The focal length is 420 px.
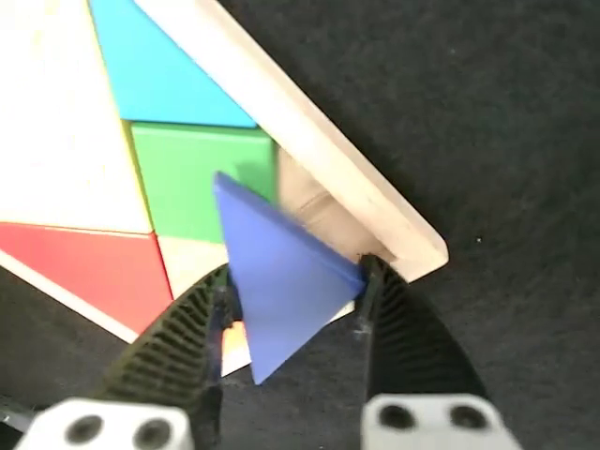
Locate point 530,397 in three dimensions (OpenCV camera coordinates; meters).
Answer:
(0.092, 0.070, 0.166)

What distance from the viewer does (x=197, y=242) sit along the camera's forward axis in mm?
134

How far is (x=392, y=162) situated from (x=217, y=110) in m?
0.047

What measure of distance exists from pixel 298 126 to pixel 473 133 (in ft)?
0.142

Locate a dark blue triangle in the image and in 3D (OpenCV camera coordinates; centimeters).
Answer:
[281,281], at (-0.4, 1.8, 11.9)

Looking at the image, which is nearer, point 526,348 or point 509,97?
point 509,97

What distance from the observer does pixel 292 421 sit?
0.198 meters

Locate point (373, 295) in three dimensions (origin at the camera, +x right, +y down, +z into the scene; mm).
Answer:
(21, 20, 111)

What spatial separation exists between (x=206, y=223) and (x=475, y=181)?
0.076 meters

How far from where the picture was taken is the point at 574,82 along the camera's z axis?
9.5cm

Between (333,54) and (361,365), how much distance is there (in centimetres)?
11.8

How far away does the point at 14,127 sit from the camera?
11.5cm

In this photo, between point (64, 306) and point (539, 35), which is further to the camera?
point (64, 306)

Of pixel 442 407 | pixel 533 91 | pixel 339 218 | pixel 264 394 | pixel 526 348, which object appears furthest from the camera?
pixel 264 394

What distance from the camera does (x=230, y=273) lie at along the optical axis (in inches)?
4.76

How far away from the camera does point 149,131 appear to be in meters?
0.110

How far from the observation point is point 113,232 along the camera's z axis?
5.25 inches

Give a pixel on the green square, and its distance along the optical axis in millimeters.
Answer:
(202, 179), 118 millimeters

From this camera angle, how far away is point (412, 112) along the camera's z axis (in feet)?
0.340
